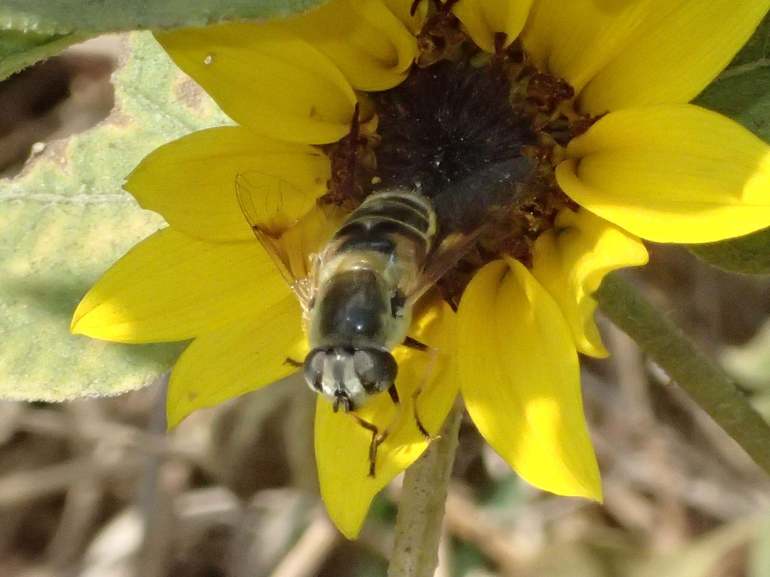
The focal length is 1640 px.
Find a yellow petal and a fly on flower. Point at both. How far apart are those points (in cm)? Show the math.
Yellow petal: pixel (382, 413), depth ≈ 8.8 cm
Fly on flower: pixel (363, 295), depth ≈ 8.7 cm
Offset across the image ≈ 0.6 cm
Depth offset = 8.8 - 8.7 = 0.1 cm
Straight-line distance = √(offset across the image² + depth offset²) = √(0.6² + 0.1²) = 0.6 cm
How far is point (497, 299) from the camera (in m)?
0.087
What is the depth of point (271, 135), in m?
0.088
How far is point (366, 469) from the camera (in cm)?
8.5
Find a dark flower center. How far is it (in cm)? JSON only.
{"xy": [465, 145], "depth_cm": 8.8}
